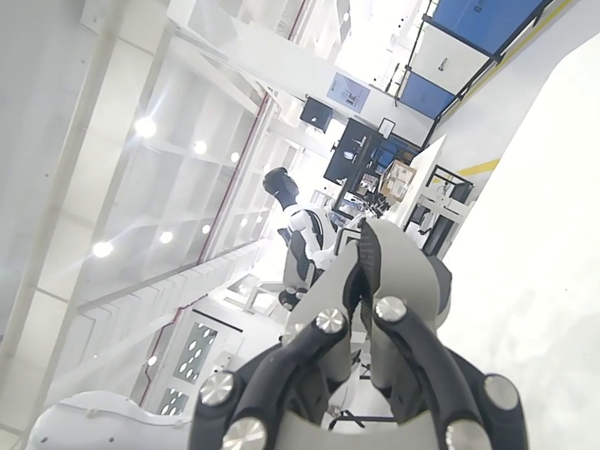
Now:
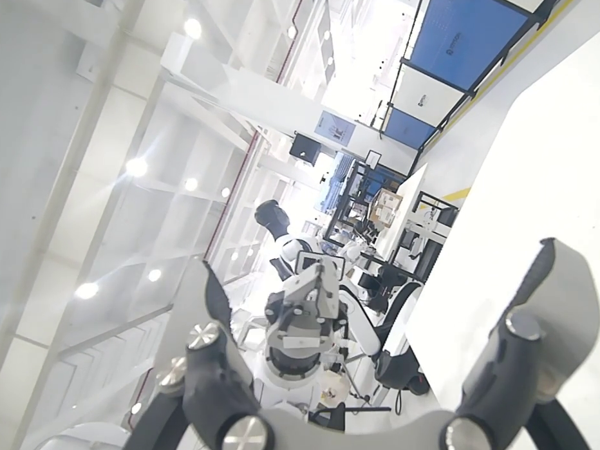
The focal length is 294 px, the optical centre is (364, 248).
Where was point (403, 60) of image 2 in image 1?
[425, 18]
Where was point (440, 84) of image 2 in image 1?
[463, 45]
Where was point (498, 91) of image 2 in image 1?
[528, 56]
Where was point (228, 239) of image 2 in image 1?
[237, 205]
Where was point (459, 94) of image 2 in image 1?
[484, 58]
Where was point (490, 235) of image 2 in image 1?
[516, 219]
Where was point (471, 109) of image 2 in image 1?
[496, 75]
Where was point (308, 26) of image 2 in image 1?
out of view
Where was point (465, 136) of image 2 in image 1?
[487, 106]
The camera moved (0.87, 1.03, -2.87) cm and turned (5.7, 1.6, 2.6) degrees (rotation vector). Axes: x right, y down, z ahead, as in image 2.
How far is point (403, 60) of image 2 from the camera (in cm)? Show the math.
Same point in image 1: (425, 18)
Lens distortion: small
Without the rotation = (425, 18) rotated by (-5.7, -1.6, -2.6) degrees = (404, 61)
Disparity in x = 404 - 403 = 1 px, too small to triangulate
Depth ≈ 357.1 cm
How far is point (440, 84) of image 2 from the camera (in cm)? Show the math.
Same point in image 1: (463, 45)
Lens distortion: small
Without the rotation = (463, 45) rotated by (-5.7, -1.6, -2.6) degrees = (440, 83)
Disparity in y = 83 - 84 = -1 px, too small to triangulate
Depth ≈ 364.2 cm
